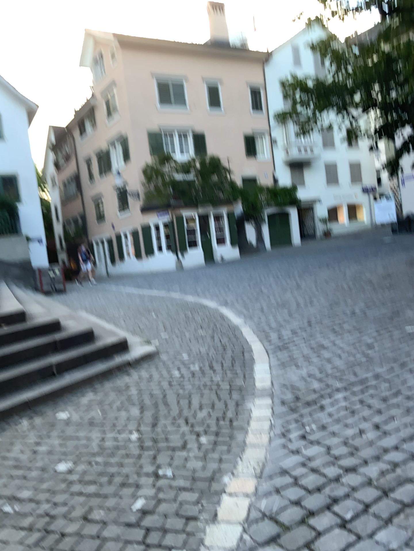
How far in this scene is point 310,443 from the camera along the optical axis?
2.72 meters

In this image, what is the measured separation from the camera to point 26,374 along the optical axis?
4.21 meters

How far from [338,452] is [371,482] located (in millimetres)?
343

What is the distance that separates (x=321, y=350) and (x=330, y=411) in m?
1.54

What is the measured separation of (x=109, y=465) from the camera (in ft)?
8.88

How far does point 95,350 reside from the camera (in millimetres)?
4949

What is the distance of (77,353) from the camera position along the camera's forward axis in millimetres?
4840

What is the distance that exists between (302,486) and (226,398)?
1.37m

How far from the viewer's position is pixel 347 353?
4.47 meters

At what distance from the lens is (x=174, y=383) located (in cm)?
409

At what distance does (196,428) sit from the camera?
10.2 feet

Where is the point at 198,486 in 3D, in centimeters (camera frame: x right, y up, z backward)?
(-4, -112, -238)

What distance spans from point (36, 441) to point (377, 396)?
7.88 ft

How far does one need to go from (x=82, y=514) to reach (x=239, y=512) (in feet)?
2.52

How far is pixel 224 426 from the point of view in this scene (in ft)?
10.2

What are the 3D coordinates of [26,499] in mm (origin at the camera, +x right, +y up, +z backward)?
(-951, -1215, -2434)

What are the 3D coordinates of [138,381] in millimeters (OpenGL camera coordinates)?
(-626, -1028, -4246)
